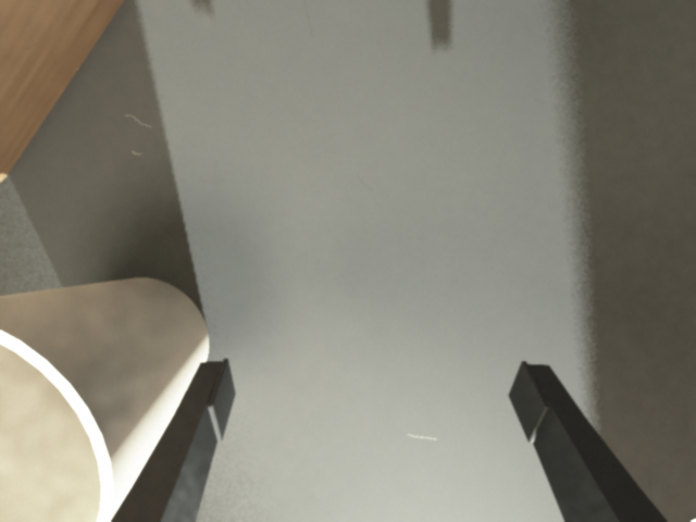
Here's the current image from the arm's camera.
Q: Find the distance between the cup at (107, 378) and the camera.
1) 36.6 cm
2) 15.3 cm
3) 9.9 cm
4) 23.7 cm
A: 3)
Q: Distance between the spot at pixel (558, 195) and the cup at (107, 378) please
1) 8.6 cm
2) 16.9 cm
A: 2)
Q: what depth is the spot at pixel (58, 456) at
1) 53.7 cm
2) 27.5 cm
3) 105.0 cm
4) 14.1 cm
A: 4)
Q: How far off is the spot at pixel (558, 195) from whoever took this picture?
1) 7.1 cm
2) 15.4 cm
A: 2)
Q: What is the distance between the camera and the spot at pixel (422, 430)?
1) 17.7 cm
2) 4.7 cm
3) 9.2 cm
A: 1)
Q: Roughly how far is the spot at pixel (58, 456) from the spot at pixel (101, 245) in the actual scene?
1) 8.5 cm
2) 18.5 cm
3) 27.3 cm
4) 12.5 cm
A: 1)
